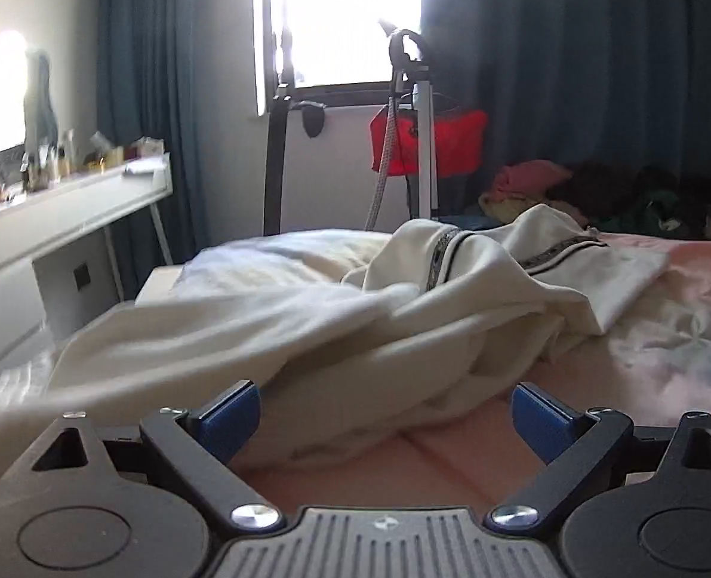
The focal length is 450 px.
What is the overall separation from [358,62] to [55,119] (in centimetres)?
134.7

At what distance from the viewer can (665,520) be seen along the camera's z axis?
48mm

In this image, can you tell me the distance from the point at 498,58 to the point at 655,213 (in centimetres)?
86.8

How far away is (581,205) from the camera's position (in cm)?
134.8

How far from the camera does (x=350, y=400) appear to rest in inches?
10.92

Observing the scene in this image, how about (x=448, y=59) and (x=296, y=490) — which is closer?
(x=296, y=490)

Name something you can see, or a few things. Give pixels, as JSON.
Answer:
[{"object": "cream garment", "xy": [323, 323]}]

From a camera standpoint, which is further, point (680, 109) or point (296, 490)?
point (680, 109)

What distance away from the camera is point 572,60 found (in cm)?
147.3

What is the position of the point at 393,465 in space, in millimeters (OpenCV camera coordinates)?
(22, 112, 266)

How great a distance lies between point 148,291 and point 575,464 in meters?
1.375

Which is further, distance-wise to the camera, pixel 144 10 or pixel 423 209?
pixel 144 10

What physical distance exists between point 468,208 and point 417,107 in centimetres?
55.5

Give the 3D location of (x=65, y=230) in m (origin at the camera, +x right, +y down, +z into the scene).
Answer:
(-0.897, -0.170, 1.146)

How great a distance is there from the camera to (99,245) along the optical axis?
6.188 feet

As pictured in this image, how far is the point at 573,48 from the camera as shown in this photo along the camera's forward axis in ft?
4.760

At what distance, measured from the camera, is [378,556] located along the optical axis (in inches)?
2.07

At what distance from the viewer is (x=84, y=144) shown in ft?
5.514
